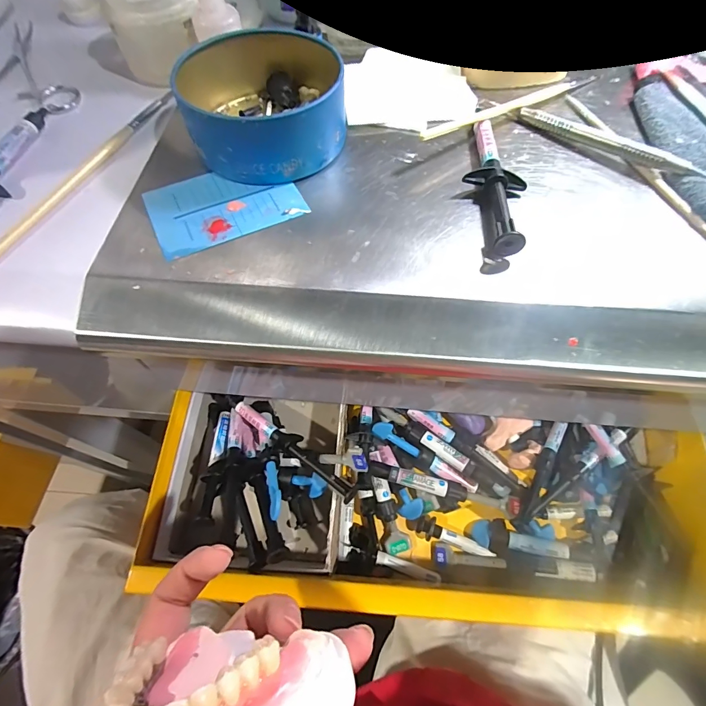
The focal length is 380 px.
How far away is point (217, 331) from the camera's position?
18.6 cm

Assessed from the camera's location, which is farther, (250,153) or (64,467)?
(64,467)

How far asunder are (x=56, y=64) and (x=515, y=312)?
1.231 feet

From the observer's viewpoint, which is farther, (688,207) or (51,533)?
(51,533)

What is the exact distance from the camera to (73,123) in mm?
265

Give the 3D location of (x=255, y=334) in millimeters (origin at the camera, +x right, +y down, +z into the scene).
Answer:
(-48, -9, 186)

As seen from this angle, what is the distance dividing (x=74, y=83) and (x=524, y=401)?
0.438 m

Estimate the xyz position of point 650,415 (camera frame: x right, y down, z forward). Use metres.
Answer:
(0.238, 0.050, 0.302)

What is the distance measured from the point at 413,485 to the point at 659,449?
21.5 cm

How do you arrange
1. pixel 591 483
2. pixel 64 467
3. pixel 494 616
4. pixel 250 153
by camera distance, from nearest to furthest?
pixel 250 153, pixel 494 616, pixel 591 483, pixel 64 467

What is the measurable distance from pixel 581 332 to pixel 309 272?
0.135 m

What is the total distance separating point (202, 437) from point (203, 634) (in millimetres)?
196

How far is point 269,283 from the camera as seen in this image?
189 millimetres

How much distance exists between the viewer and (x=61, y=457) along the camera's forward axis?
0.643 metres

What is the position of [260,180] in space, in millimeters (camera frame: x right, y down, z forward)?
(-54, -101, 221)

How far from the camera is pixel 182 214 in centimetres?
21.1

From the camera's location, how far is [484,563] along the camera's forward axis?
0.288m

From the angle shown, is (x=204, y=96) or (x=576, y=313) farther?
(x=204, y=96)

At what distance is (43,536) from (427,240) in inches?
20.04

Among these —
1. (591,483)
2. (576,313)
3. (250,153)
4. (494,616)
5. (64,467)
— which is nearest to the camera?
(576,313)

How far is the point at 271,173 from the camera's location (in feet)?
0.710

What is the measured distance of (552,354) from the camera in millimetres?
179

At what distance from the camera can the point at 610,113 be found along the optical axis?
0.263 m
